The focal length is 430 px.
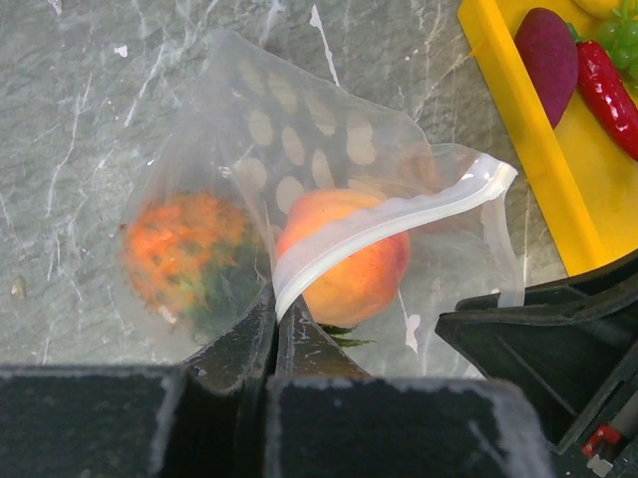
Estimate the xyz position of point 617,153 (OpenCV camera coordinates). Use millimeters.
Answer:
(277, -79, 408)

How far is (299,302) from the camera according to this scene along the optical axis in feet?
0.40

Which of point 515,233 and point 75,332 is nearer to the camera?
point 75,332

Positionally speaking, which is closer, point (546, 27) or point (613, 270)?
point (613, 270)

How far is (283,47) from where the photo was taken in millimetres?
391

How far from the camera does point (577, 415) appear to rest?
0.18m

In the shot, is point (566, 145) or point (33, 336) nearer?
point (33, 336)

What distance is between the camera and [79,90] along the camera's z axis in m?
0.37

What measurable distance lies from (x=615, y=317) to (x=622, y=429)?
4.6 cm

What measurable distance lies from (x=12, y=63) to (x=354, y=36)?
309 millimetres

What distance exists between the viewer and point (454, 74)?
15.85 inches

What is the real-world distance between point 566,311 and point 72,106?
40.2 cm

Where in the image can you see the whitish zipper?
[390,224]

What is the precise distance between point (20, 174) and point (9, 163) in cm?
1.4

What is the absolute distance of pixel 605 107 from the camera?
38.9cm

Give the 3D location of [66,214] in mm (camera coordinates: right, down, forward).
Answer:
(-221, -21, 364)

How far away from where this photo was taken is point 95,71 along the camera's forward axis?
0.38 metres

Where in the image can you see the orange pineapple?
[184, 249]

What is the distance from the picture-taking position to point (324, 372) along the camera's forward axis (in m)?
0.08
